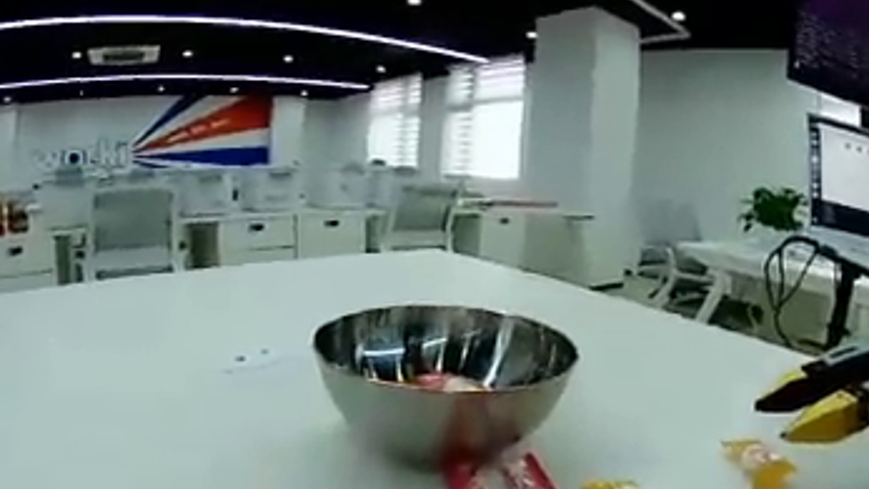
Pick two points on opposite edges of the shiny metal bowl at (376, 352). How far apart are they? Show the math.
Actual size ≈ 15.7 cm
Edge pixels: (326, 386), (564, 386)
Size in pixels = 564 − 326 = 238 px
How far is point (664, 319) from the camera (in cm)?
85.8
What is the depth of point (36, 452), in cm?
32.5
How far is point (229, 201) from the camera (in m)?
2.255
